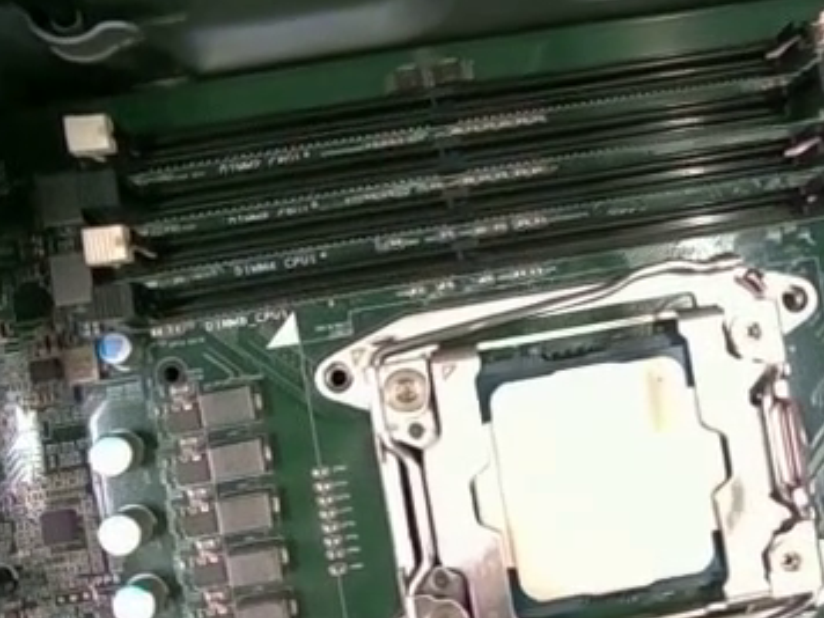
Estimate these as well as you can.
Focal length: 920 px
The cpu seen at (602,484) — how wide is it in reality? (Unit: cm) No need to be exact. 4cm
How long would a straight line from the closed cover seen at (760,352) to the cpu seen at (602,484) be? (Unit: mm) 41mm
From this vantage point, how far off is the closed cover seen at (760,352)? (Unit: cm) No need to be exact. 18cm
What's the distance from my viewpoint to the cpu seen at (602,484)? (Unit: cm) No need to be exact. 18cm
